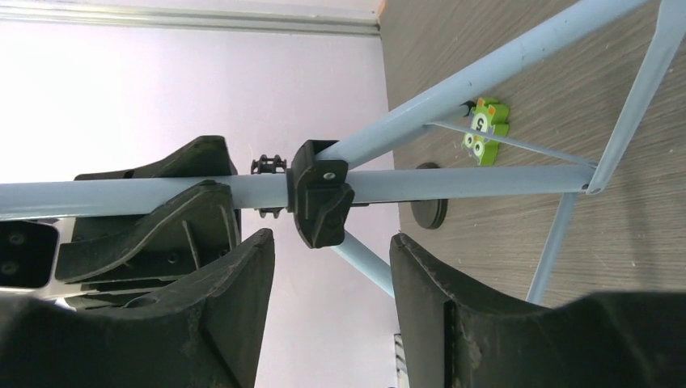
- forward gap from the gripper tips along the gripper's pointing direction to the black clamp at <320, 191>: 0.04 meters.
